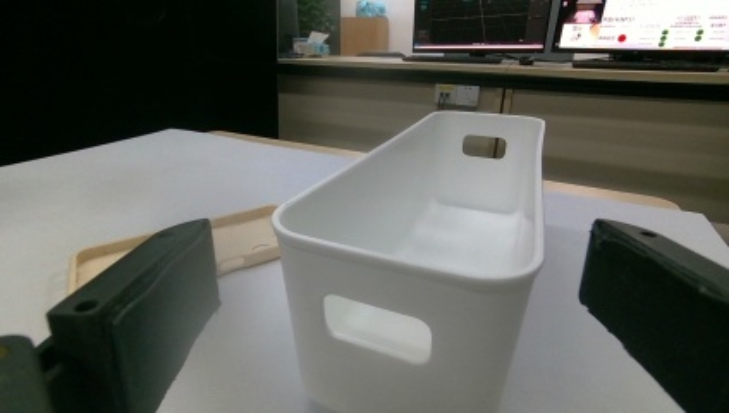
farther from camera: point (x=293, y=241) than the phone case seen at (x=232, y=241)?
nope

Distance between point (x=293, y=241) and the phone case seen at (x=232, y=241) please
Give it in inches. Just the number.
8.1

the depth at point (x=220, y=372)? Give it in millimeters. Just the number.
192

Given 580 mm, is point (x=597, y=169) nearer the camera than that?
nope

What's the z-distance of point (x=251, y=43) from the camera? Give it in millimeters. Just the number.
1409

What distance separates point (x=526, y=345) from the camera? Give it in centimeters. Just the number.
21.8

